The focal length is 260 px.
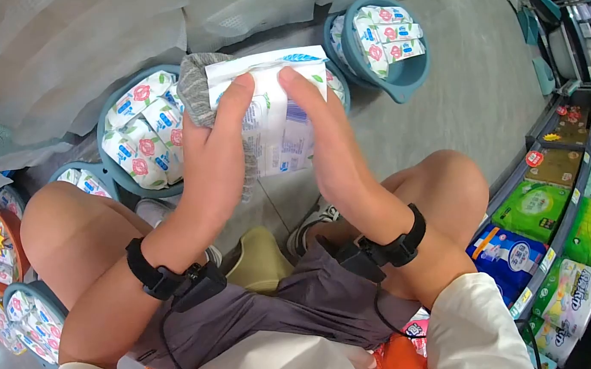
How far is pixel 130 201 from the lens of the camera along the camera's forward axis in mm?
583

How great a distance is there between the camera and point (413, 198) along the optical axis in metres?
0.357

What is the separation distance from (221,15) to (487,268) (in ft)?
3.527

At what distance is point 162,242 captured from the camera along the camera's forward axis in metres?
0.201

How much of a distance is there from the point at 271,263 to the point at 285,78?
0.477 metres

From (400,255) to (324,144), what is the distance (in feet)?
0.492

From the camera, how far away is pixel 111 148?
419mm

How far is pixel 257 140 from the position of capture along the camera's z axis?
0.814 ft

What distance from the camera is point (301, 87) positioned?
20.4 cm

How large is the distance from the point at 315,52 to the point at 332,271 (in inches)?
13.54

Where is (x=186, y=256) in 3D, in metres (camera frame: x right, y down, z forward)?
(-0.097, 0.064, 0.215)

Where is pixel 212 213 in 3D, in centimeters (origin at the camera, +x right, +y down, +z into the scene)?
(-6.8, 2.4, 21.0)

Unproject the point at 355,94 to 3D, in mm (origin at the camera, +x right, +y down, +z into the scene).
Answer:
(189, -281, 779)

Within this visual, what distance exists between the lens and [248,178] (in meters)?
0.266

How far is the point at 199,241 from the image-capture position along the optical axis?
0.217 m

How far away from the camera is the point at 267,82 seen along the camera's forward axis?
0.675ft
